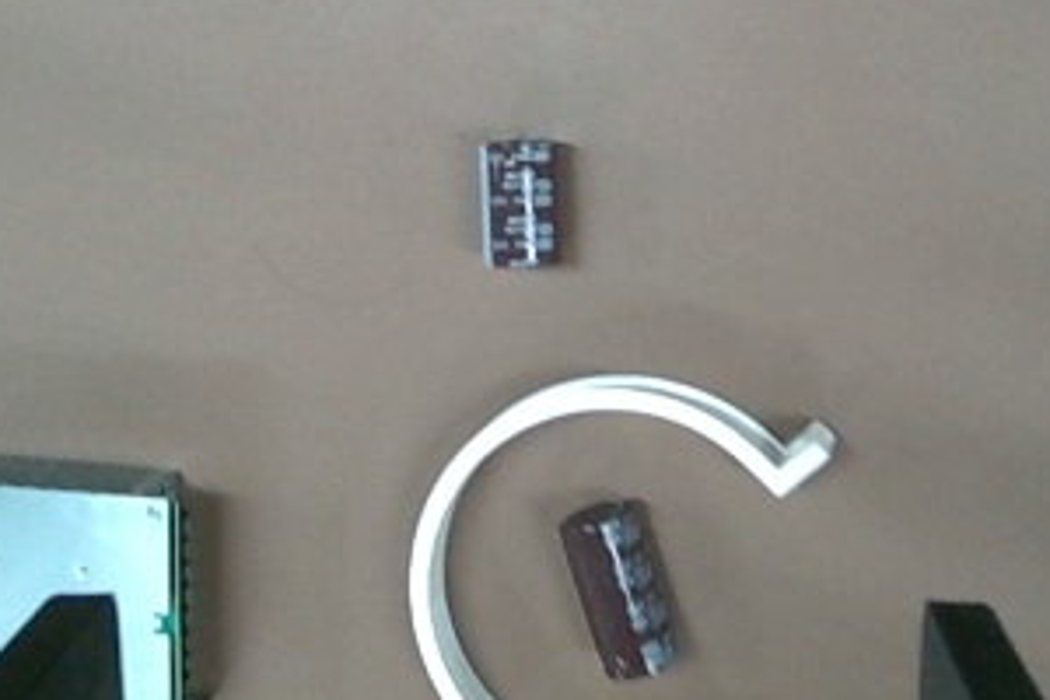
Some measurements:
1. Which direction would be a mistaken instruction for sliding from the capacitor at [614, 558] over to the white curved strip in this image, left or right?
Left.
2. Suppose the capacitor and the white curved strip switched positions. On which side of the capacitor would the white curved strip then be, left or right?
Left.
